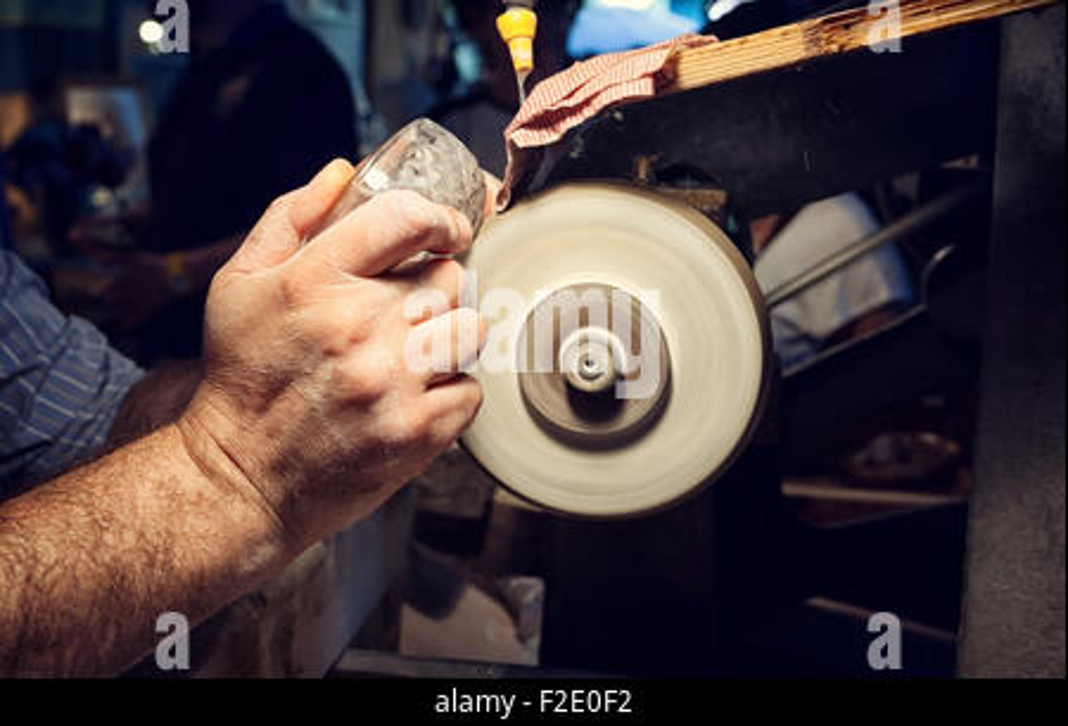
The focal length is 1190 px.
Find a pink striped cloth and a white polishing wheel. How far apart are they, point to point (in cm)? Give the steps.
Pink striped cloth: pixel (585, 100), depth ≈ 53.3 cm
White polishing wheel: pixel (599, 361), depth ≈ 53.9 cm
Offset across the image ≈ 11.7 cm
Depth offset = 53.9 - 53.3 = 0.6 cm
Total distance = √(offset across the image² + depth offset²) = √(11.7² + 0.6²) = 11.7 cm
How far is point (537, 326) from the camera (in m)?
0.56
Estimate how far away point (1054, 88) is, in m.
0.59
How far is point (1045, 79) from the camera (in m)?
0.59
